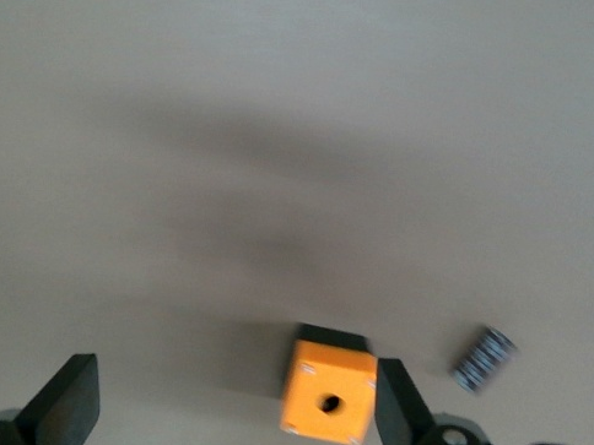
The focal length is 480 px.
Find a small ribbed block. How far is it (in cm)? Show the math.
Position in the image: (484, 359)
Edges: (459, 382), (505, 335)
Size in pixels = sqrt((505 - 459)^2 + (382 - 335)^2) = 66 px
Real size ≈ 6.4 cm
Distance = focal length * real size / size in pixels = 480 * 6.4 / 66 = 46.5 cm
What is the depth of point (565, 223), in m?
0.436
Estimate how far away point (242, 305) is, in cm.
46.2
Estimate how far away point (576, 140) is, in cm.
41.4
